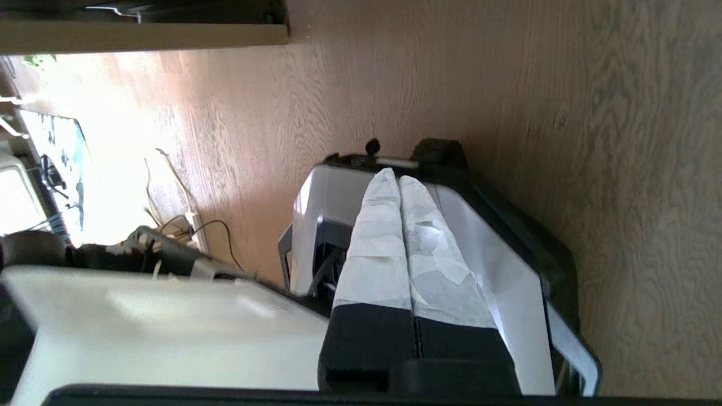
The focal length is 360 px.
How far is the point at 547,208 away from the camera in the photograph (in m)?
0.646

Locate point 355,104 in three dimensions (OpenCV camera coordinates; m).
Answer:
(-0.018, -0.224, 0.827)

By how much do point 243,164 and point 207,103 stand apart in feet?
0.771

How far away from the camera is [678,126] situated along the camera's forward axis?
0.500 meters

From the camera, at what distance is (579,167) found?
0.593 m

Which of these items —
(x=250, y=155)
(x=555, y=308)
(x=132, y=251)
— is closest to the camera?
(x=555, y=308)

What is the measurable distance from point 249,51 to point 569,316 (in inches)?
37.16

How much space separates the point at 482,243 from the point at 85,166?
2.644m

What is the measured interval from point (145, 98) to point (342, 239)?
50.43 inches

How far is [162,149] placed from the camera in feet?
4.974

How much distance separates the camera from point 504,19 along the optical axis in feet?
1.916

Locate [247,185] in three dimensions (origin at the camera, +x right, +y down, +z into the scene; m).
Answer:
(-0.383, -0.061, 1.212)

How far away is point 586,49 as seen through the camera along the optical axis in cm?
53.2

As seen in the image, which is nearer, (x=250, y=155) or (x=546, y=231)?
(x=546, y=231)

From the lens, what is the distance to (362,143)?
84.9cm

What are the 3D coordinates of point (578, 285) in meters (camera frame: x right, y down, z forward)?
(0.393, 0.149, 0.659)

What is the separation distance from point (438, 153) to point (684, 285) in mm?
434

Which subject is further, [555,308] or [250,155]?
[250,155]

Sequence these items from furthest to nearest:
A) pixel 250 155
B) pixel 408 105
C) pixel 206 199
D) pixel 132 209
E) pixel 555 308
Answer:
1. pixel 132 209
2. pixel 206 199
3. pixel 250 155
4. pixel 408 105
5. pixel 555 308

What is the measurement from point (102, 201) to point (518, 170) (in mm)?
2542

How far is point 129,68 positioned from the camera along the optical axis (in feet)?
4.750

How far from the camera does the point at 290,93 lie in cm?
94.0

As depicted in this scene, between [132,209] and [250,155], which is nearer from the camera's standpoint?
[250,155]
